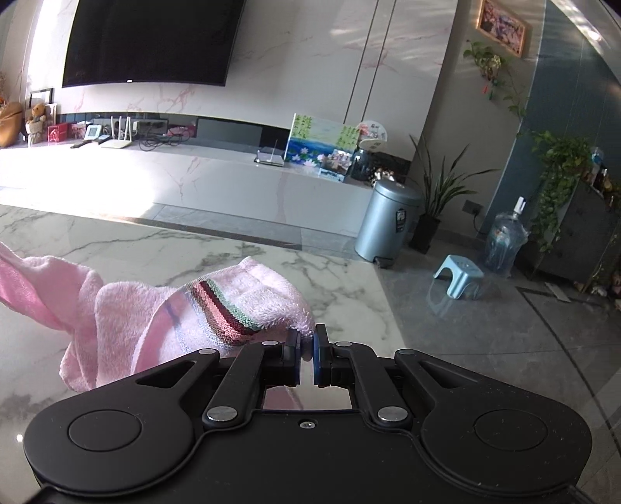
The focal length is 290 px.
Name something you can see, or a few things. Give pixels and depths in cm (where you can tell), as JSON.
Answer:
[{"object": "striped band", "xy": [225, 310]}, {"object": "blue stool", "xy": [458, 275], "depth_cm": 135.3}, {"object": "water bottle", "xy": [505, 240]}, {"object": "towel", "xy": [128, 322]}, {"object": "metal bin", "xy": [388, 221], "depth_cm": 135.7}]

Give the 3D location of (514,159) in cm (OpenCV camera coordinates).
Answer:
(151.9, -75.1, 164.6)

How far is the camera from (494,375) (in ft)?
3.123

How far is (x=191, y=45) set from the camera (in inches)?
44.61

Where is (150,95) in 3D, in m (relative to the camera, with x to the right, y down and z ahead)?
(-0.943, -0.991, 1.343)

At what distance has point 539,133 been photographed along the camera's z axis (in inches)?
55.86

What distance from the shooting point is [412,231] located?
5.678ft

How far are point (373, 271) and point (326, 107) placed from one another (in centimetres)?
125.7

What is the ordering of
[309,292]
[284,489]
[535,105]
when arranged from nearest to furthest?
1. [284,489]
2. [309,292]
3. [535,105]

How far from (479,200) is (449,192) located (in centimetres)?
56.5

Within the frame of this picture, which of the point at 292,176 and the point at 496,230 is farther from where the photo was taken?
the point at 496,230

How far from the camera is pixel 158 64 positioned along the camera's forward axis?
116.5 cm

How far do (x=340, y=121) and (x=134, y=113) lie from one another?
4.155ft

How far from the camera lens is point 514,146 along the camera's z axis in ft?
5.230

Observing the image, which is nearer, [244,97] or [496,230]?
[244,97]

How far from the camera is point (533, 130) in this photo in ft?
4.864

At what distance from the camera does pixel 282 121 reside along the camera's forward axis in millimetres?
1523

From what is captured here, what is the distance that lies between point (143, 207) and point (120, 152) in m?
0.350
